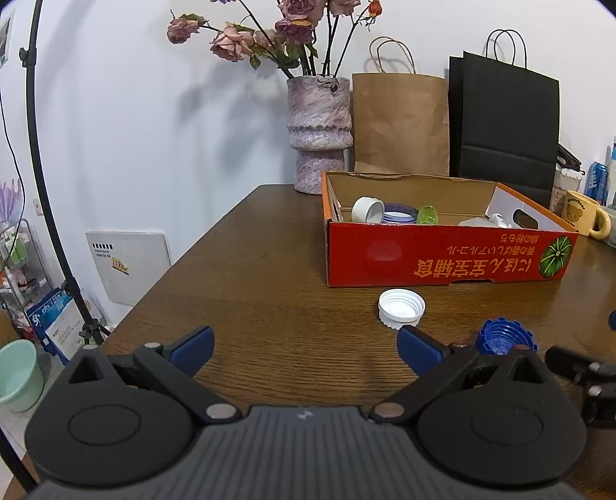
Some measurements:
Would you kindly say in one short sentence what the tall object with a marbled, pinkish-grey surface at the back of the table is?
It is a vase holding flowers.

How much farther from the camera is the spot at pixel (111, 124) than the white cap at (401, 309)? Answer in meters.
around 0.448 m

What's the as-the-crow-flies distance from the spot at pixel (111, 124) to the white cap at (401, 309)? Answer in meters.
around 0.940 m

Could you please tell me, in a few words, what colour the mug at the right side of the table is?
Yellow

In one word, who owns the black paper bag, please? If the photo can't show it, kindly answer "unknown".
Unknown

